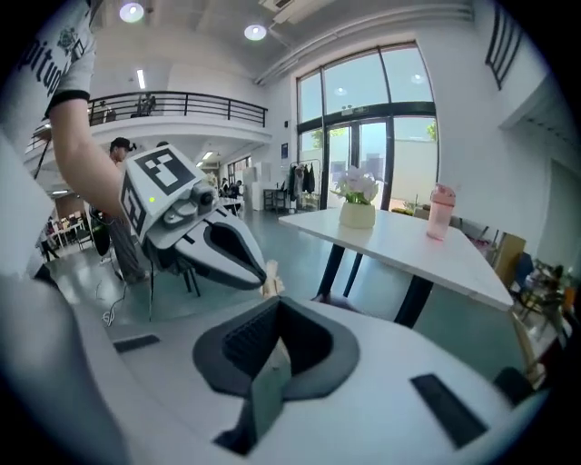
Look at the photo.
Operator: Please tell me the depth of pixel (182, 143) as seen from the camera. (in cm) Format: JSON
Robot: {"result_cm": 329.5}
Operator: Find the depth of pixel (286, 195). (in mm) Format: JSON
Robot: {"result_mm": 4344}
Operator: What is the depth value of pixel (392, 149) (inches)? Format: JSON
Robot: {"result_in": 86.8}
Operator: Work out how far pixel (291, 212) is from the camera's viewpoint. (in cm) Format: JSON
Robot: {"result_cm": 444.2}
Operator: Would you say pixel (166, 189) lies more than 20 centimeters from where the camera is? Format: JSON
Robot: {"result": false}
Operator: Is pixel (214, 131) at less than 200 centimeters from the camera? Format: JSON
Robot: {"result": false}
